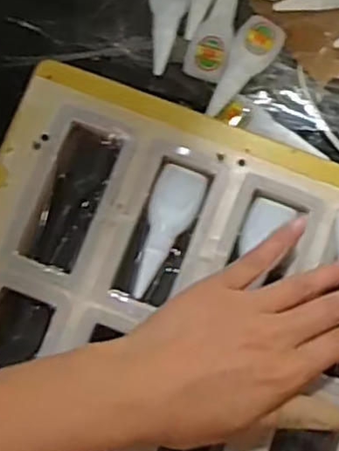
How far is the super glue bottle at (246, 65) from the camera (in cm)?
46.0
